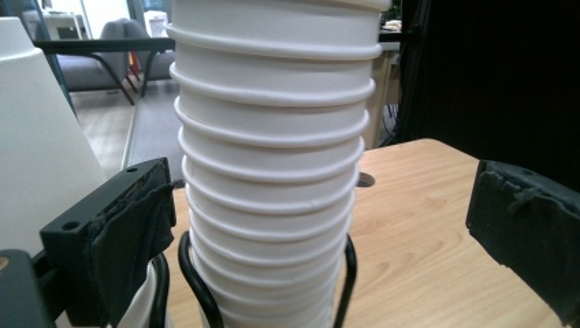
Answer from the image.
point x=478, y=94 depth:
129 cm.
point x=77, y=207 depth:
7 cm.
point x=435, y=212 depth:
42 cm.
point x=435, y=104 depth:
150 cm.
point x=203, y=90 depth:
10 cm.
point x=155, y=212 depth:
8 cm.
